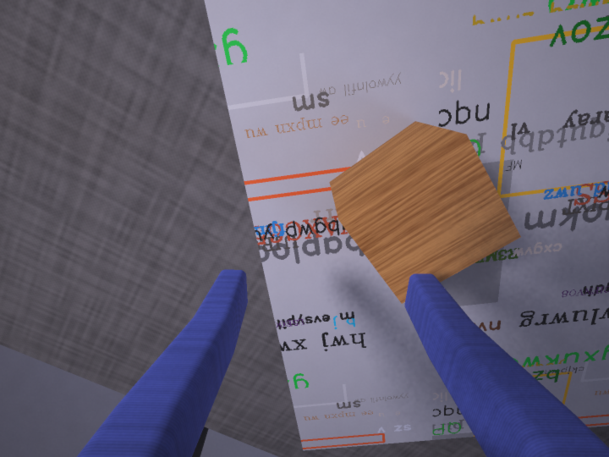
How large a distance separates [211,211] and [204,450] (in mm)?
1397

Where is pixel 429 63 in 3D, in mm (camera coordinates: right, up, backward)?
(61, 81, -157)

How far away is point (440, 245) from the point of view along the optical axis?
0.130 metres

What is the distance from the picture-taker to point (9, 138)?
173 mm

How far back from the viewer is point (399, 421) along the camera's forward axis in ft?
0.842

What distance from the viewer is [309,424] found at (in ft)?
0.849

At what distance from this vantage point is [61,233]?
0.195 meters

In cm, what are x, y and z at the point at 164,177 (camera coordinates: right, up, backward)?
(-7.9, 2.9, -18.1)

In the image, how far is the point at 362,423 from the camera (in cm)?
25.8

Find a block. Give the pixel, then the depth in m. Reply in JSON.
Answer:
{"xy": [422, 206], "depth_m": 0.124}

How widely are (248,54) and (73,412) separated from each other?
1492 mm

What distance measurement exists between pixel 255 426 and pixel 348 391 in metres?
0.085

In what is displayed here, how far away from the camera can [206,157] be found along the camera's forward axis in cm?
17.6

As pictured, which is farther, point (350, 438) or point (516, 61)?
point (350, 438)

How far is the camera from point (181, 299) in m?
0.213

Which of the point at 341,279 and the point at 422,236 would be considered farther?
the point at 341,279

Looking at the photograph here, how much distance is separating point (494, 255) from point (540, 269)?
33 mm

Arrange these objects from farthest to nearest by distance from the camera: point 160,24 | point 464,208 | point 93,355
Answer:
point 93,355, point 160,24, point 464,208
